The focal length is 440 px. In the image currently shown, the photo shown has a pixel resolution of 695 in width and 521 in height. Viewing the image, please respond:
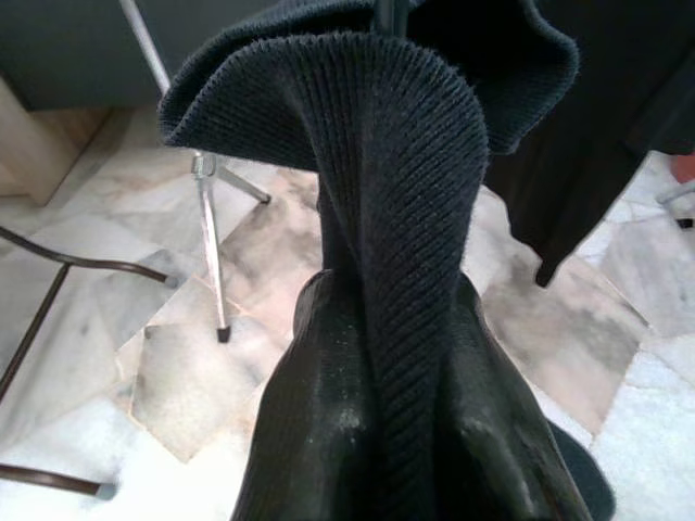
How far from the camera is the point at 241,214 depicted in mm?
1155

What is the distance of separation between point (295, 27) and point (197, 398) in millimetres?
885

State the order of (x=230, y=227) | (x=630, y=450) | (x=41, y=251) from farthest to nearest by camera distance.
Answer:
(x=230, y=227) → (x=41, y=251) → (x=630, y=450)

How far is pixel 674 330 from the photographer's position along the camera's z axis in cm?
88.1

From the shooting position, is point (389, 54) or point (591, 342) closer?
point (389, 54)

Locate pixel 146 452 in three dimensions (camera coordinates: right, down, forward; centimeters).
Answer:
(-37.6, 35.0, 79.3)

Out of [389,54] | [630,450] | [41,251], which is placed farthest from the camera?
[41,251]

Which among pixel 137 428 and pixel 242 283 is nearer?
pixel 137 428

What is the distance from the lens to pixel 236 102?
0.07m

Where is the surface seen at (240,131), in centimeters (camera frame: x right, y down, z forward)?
(-1.9, -2.2, 7.6)

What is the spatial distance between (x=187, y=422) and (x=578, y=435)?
2.322 ft

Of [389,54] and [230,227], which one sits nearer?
[389,54]

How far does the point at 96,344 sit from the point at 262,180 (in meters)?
0.58

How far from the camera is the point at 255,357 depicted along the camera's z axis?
0.89m

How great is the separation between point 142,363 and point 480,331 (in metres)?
0.97

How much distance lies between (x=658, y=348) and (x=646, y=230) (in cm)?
31.9

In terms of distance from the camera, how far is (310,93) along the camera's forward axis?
0.06 metres

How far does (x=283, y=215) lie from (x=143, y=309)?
0.40m

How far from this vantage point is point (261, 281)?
3.303 ft

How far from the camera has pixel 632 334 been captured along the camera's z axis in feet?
2.88

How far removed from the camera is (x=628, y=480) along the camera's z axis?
28.68 inches

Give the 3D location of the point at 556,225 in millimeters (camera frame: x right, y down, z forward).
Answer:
(391, -66, 843)

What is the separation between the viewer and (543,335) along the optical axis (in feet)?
2.91
